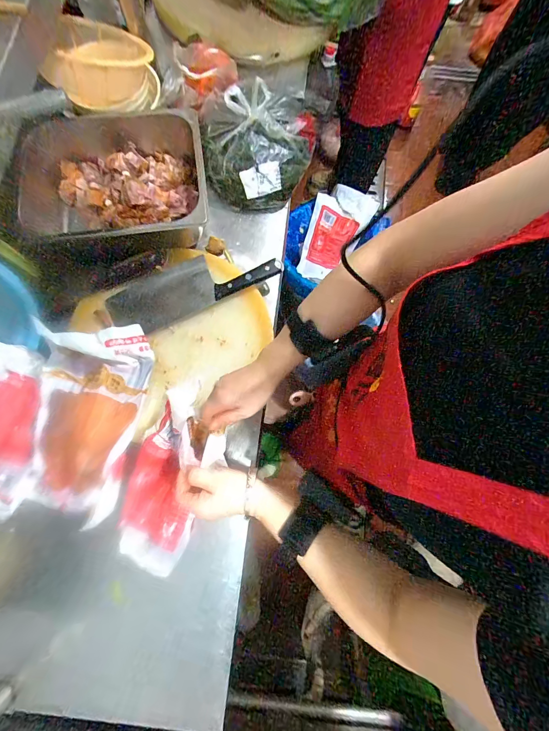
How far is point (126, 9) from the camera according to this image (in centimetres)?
54.3

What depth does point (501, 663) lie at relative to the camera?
0.680ft

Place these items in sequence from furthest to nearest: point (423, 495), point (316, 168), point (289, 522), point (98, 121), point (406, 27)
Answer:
point (316, 168)
point (406, 27)
point (98, 121)
point (289, 522)
point (423, 495)

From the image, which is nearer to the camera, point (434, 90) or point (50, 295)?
point (50, 295)

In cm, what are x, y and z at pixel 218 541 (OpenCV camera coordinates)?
(-9.5, 29.9, 52.5)

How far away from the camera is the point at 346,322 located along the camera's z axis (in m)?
0.376

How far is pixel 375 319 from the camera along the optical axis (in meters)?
0.371

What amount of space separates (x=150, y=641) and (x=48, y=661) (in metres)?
0.162

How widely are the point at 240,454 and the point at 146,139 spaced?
2.057ft

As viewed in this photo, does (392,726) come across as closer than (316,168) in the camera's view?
Yes

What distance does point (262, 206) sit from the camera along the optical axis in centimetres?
62.2

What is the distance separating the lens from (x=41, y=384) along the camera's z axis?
493 mm

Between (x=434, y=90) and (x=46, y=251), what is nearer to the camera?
(x=46, y=251)

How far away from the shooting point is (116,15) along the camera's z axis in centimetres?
57.6

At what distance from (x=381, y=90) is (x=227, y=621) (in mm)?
1383

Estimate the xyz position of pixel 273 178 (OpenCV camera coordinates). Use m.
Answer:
(-0.001, -0.356, 0.585)

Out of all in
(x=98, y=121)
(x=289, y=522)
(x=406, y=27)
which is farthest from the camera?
(x=406, y=27)

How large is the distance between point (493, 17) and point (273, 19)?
6.950 feet

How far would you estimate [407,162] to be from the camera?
158.4 cm

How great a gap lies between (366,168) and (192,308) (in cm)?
144.1

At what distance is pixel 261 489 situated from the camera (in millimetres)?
376

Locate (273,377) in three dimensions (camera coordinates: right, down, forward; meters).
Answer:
(-0.001, 0.015, 0.407)

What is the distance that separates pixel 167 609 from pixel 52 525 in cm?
24.5
